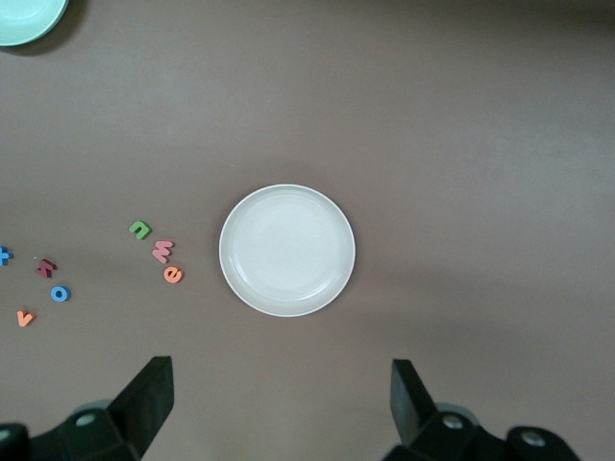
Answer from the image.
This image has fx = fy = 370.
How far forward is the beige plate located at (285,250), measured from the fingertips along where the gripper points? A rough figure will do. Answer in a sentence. Along where the gripper points, the separation between its tips and the beige plate is 402 millimeters.
